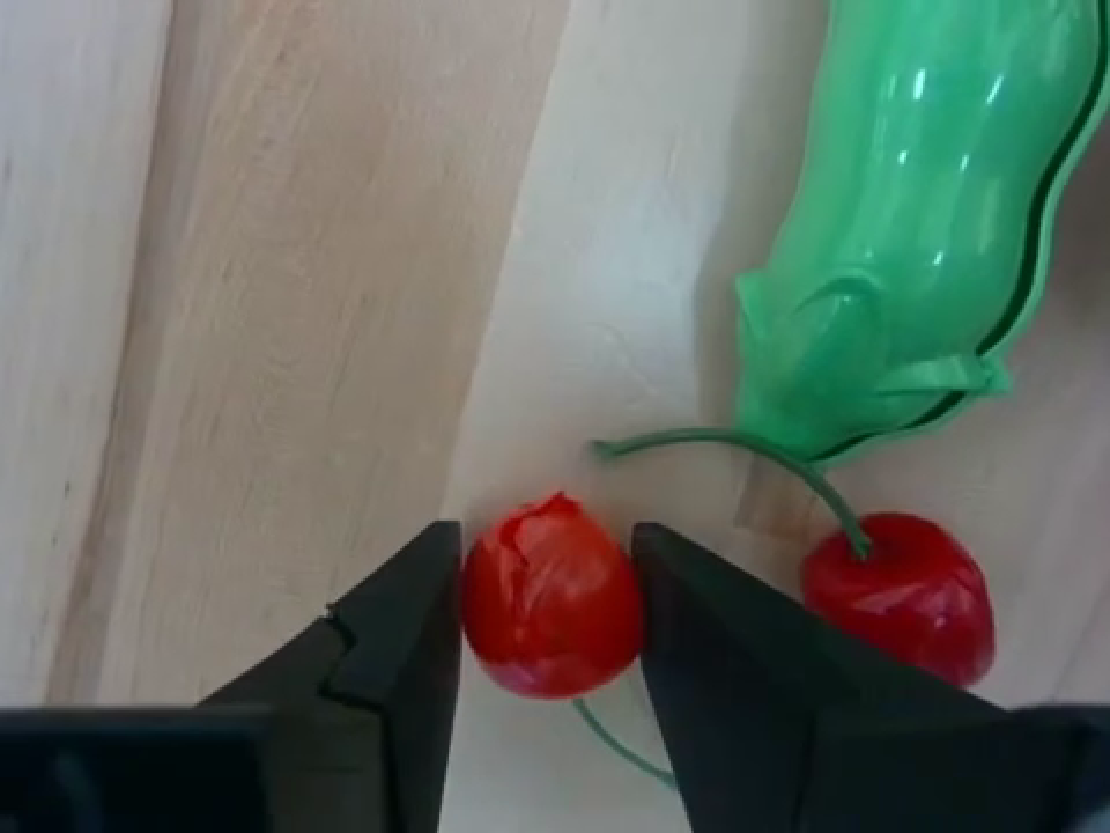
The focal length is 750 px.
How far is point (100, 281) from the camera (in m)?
0.10
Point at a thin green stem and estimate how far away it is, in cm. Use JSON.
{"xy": [613, 450], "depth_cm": 11.0}
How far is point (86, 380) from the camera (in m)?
0.10
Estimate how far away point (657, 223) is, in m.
0.10
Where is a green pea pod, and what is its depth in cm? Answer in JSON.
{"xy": [891, 299], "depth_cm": 8.4}
